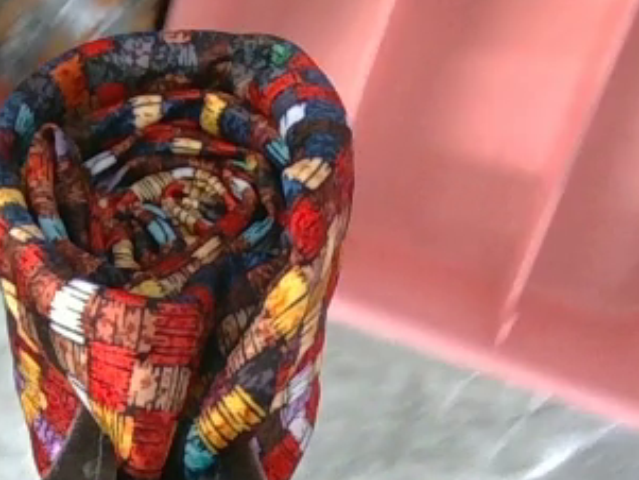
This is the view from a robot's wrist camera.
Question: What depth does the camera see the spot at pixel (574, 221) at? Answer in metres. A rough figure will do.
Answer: 0.32 metres.

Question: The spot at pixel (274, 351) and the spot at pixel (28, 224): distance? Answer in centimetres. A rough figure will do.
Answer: 4 centimetres.

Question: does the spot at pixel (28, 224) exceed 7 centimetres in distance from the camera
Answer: Yep.

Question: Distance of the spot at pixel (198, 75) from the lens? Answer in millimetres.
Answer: 140 millimetres.

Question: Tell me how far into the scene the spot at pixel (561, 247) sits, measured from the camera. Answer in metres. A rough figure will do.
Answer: 0.32 metres.

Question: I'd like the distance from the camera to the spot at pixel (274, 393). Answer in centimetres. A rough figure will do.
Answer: 11 centimetres.

